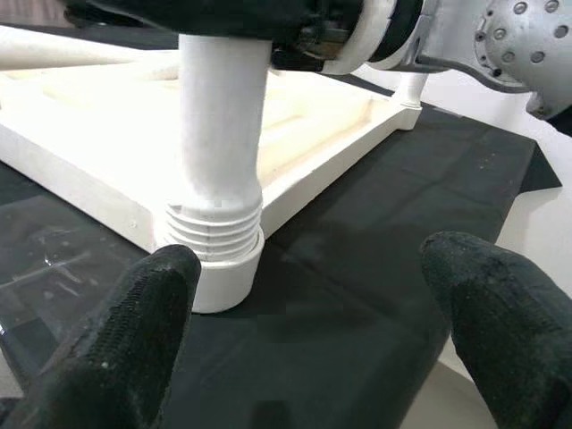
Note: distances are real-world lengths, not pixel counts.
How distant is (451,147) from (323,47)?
44.0 centimetres

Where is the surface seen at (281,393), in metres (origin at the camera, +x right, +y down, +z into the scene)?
(-0.004, 0.089, 0.175)

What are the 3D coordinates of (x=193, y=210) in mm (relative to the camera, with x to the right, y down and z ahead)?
(-44, 0, 165)

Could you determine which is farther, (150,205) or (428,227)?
(428,227)

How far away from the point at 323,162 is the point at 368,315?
13.6 centimetres

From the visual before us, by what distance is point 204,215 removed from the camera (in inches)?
6.58

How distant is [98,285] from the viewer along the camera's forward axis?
8.26 inches

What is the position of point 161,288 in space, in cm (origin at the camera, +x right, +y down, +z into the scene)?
(-2.7, 1.6, 7.7)

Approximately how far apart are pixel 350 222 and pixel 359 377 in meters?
0.140

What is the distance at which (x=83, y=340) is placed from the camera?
0.061 metres

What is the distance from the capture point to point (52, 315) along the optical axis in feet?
0.620

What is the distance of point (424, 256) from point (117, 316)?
0.078 meters

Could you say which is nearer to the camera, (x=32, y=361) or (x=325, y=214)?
(x=32, y=361)

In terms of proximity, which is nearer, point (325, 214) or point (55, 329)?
point (55, 329)

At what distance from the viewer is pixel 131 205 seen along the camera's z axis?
0.703 ft

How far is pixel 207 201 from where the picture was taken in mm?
168

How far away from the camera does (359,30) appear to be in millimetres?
149

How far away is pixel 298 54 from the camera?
0.160 m

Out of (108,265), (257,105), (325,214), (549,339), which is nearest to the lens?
(549,339)

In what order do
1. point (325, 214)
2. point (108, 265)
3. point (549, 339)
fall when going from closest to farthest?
point (549, 339)
point (108, 265)
point (325, 214)

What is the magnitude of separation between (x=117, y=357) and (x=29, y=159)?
25.4 cm

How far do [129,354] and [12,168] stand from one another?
11.15 inches

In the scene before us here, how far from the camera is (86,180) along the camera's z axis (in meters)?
0.230
